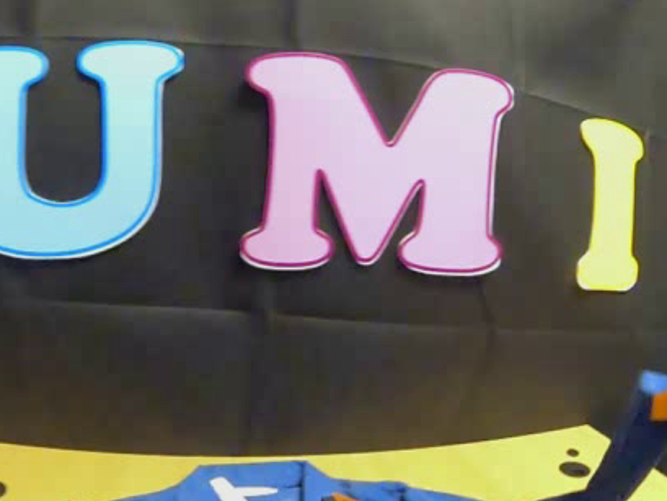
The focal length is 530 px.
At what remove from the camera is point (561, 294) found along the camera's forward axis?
0.770 metres

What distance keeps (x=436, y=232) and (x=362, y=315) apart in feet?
0.533

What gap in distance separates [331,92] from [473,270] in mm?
332

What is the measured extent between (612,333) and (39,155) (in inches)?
37.22

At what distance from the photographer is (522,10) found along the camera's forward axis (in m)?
0.667

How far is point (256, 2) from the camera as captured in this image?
60.0cm

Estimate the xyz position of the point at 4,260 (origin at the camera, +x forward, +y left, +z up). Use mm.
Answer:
(591, 432, -10)

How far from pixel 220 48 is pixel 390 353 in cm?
52.0

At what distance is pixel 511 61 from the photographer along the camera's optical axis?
0.681 metres

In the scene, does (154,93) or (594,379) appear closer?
(154,93)

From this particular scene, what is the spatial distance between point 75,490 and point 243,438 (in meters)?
0.263

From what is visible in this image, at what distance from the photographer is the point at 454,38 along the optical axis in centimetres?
66.0

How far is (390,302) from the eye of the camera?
718 mm

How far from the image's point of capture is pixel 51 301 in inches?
24.39

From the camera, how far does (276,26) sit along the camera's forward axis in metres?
0.612

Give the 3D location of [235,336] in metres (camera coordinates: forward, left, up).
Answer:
(0.684, 0.130, -0.132)

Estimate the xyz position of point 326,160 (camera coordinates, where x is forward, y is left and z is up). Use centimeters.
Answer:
(65.6, 0.5, 12.9)

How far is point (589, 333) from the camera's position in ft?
2.638

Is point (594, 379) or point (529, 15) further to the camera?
point (594, 379)

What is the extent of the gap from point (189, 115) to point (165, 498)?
562 millimetres

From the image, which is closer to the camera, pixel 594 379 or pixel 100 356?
pixel 100 356
